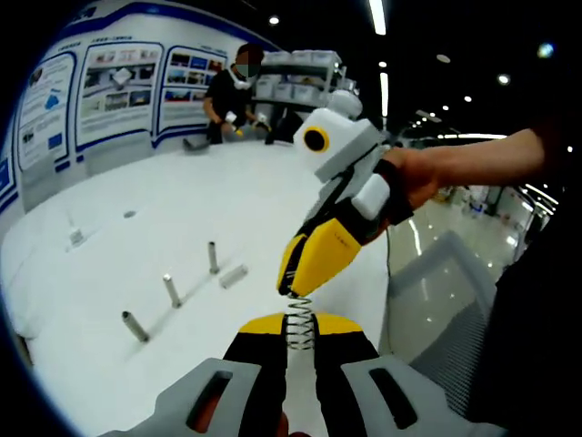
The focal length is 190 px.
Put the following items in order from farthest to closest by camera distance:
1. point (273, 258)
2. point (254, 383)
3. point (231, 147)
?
point (231, 147), point (273, 258), point (254, 383)

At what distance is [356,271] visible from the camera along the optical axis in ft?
1.15

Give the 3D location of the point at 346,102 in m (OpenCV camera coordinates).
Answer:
(0.051, -0.117, 0.156)

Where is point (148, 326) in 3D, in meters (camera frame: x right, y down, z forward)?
(-0.192, 0.135, 0.173)

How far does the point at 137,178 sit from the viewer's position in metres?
0.55

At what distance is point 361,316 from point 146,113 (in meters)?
2.37

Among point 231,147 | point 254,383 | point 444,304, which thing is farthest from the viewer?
point 231,147

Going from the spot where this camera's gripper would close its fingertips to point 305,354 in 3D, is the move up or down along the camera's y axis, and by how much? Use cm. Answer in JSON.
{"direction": "down", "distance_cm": 10.3}

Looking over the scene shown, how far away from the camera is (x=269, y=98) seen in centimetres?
220.9

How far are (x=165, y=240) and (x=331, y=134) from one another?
1.145ft

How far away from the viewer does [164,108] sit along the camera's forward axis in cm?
150.6

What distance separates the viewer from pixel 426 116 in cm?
418.2

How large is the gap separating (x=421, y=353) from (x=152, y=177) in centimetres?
89.7

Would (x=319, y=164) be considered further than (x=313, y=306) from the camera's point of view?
No

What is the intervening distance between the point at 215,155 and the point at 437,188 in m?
1.04

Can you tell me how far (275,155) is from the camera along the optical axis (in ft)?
3.73

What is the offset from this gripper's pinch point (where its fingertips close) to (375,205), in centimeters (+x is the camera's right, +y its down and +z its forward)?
(5.1, -7.1, 0.7)

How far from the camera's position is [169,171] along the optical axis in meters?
0.65

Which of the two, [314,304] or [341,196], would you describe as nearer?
[341,196]

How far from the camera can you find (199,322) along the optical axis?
0.21m

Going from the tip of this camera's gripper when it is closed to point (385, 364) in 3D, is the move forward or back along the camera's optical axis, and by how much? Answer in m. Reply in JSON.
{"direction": "back", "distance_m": 0.066}

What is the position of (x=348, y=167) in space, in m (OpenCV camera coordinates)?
(0.051, -0.053, 0.172)

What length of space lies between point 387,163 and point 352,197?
0.184 feet

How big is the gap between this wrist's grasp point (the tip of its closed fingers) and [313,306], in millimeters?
168

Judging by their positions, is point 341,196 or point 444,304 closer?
point 341,196

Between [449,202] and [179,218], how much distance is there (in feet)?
19.19

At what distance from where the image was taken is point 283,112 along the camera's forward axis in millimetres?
3506
